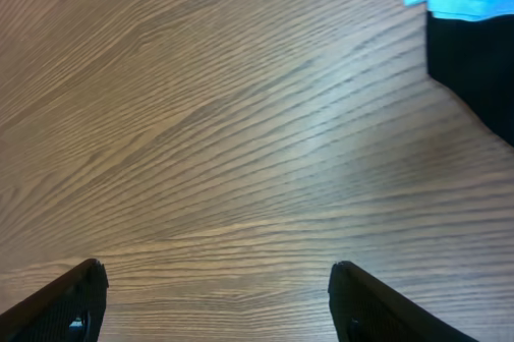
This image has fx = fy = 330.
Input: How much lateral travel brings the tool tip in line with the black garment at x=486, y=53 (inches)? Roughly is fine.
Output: 6 inches to the right
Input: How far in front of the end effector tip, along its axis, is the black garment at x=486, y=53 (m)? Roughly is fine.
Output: approx. 0.14 metres
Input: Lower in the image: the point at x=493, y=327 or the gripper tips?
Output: the point at x=493, y=327
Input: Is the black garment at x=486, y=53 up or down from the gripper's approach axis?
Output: up
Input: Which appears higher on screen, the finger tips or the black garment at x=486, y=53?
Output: the black garment at x=486, y=53
